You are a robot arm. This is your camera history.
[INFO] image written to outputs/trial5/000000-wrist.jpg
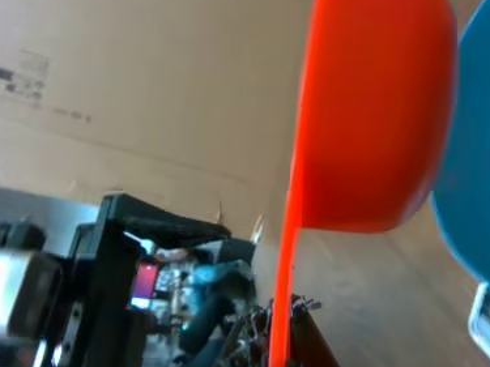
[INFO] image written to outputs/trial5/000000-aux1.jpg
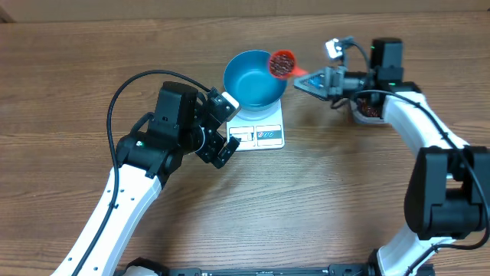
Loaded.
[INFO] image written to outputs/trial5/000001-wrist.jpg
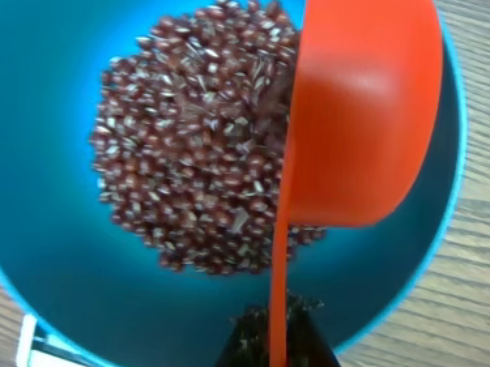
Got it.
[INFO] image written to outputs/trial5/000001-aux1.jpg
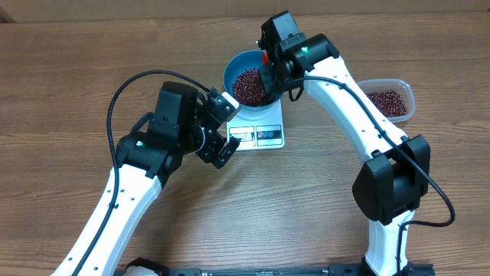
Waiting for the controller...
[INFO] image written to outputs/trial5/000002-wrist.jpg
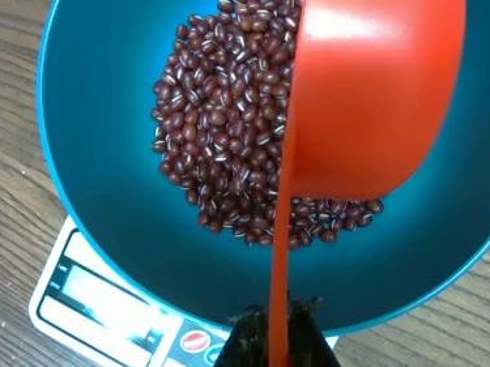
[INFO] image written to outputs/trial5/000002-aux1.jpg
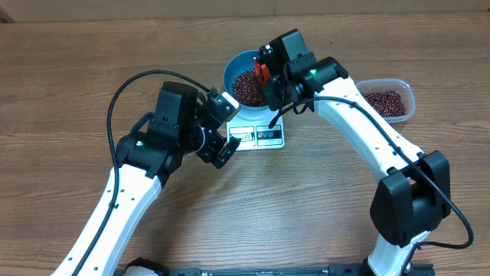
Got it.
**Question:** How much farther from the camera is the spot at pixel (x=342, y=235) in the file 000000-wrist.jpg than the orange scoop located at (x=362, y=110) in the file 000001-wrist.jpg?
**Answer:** 460 mm

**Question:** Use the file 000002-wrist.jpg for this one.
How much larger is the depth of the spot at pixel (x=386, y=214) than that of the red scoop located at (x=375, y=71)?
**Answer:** 89 mm

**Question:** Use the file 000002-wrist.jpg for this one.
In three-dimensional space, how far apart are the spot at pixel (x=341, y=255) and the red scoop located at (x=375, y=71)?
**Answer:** 102 mm

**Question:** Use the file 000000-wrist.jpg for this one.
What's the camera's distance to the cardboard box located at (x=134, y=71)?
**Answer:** 905 mm

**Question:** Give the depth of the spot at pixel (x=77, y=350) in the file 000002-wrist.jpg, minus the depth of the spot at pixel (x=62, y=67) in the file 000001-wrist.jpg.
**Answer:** 55 mm

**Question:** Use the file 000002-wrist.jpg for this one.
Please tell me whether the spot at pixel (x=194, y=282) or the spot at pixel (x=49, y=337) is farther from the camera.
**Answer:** the spot at pixel (x=49, y=337)

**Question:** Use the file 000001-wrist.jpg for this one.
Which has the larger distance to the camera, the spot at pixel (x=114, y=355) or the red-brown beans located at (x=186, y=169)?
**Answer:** the red-brown beans located at (x=186, y=169)

